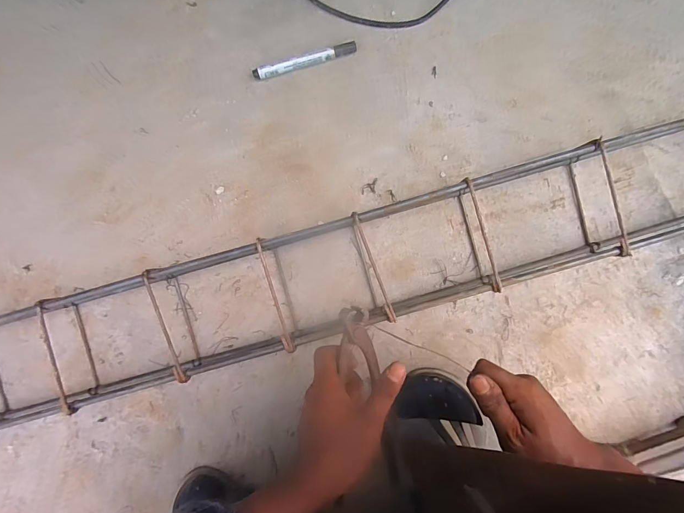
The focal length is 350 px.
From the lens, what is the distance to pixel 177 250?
492 millimetres

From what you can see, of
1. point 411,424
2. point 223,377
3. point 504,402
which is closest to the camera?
point 504,402

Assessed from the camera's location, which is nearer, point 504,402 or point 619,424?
point 504,402

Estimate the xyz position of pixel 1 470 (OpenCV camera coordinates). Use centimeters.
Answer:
(-49.2, 30.9, 50.5)

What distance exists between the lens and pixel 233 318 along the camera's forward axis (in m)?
0.497

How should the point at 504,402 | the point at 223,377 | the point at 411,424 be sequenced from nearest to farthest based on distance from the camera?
the point at 504,402 → the point at 411,424 → the point at 223,377

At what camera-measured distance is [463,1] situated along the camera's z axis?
47.7cm

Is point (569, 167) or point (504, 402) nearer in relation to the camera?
point (504, 402)

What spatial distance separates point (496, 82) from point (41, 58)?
0.628 meters

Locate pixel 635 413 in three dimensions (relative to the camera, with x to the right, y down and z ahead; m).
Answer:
(0.418, 0.224, 0.502)

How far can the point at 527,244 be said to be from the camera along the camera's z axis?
0.494 metres

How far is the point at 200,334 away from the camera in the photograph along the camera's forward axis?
49.6 centimetres

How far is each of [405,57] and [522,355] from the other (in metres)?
0.447

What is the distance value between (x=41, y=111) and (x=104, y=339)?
32.8 centimetres

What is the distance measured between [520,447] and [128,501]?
1.780 ft

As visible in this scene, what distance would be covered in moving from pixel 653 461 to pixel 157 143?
0.784m

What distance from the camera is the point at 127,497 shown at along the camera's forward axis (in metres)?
0.509

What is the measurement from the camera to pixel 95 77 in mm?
482

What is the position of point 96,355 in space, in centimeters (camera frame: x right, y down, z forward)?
(-34.7, 14.1, 49.5)

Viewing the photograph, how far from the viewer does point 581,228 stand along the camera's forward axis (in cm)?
49.2

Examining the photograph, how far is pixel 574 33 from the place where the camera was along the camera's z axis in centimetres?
49.0

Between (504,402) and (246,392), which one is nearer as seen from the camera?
(504,402)

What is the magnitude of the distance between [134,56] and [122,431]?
0.532m
